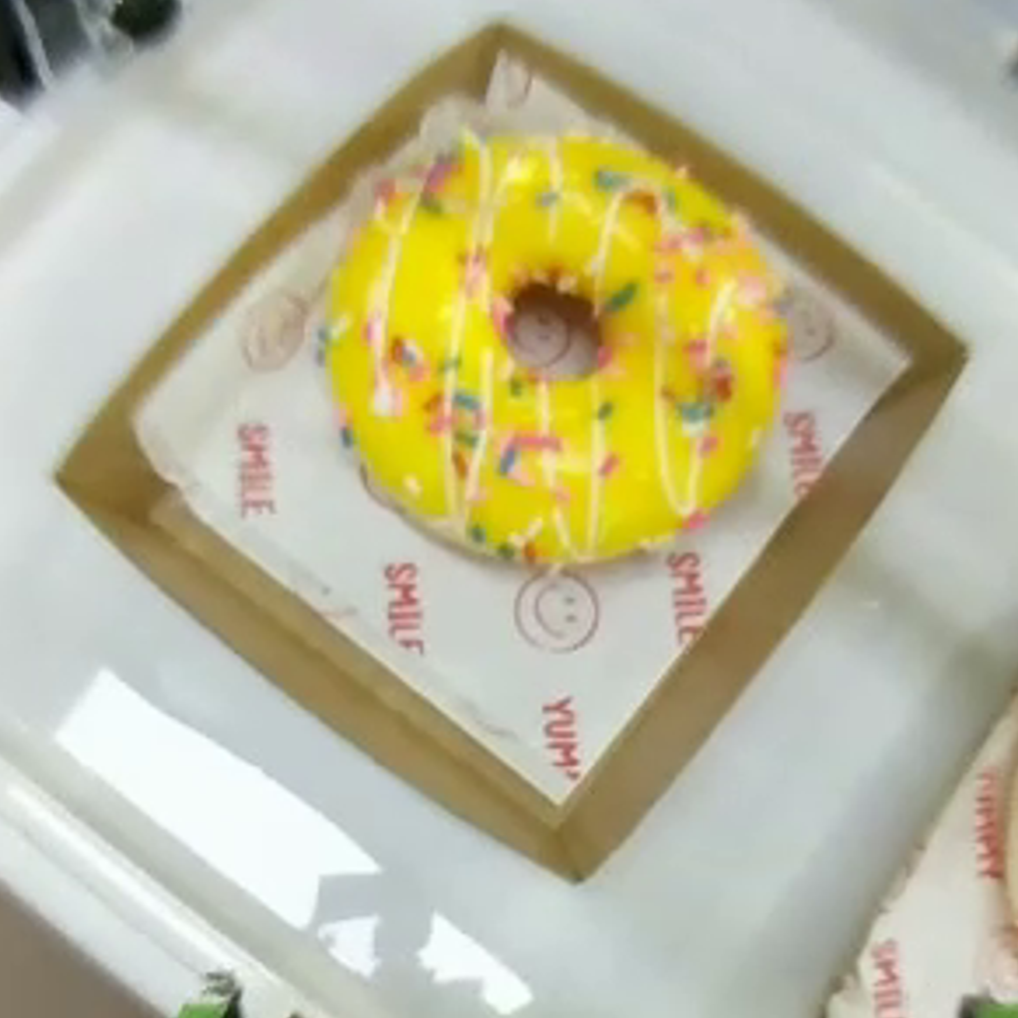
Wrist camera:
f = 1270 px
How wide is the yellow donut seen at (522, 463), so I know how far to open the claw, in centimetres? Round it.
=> From the image, the width of the yellow donut seen at (522, 463) is estimated at 9 centimetres.
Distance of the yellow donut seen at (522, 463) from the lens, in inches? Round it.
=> The yellow donut seen at (522, 463) has a depth from the camera of 9 inches.
